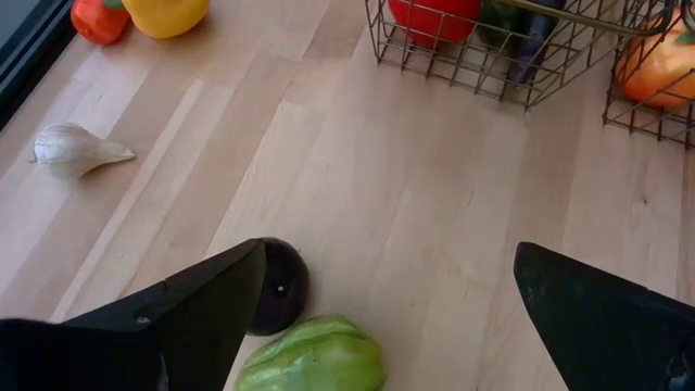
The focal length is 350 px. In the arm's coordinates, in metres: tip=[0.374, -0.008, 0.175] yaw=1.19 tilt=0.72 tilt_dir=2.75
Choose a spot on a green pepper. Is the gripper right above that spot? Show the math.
Green pepper: pixel (313, 353)
Going straight down, the gripper lands at: (361, 307)
Error right in the image ~ -0.032 m
Error up in the image ~ -0.032 m
Image right, in the arm's axes = (cos(yaw), sin(yaw)) = (cos(1.19), sin(1.19)) = (0.372, 0.928)
Image up, in the arm's axes = (-sin(yaw), cos(yaw)) = (-0.928, 0.372)
Move = error right * image right + error up * image up = -0.032 * (0.372, 0.928) + (-0.032) * (-0.928, 0.372) = (0.018, -0.042) m
Target = tip + move = (0.374, -0.008) + (0.018, -0.042) = (0.392, -0.050) m
Distance to move = sqrt(0.018**2 + (-0.042)**2) = 0.046 m
Lined up (within 0.02 m)? 0.046 >= 0.02, so no
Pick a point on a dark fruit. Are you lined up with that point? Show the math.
Dark fruit: pixel (280, 286)
Going straight down, the gripper lands at: (361, 307)
Error right in the image ~ -0.057 m
Error up in the image ~ 0.010 m
Image right, in the arm's axes = (cos(yaw), sin(yaw)) = (cos(1.19), sin(1.19)) = (0.372, 0.928)
Image up, in the arm's axes = (-sin(yaw), cos(yaw)) = (-0.928, 0.372)
Move = error right * image right + error up * image up = -0.057 * (0.372, 0.928) + 0.010 * (-0.928, 0.372) = (-0.030, -0.049) m
Target = tip + move = (0.374, -0.008) + (-0.030, -0.049) = (0.344, -0.057) m
Distance to move = sqrt((-0.030)**2 + (-0.049)**2) = 0.057 m
Lined up (within 0.02 m)? 0.057 >= 0.02, so no
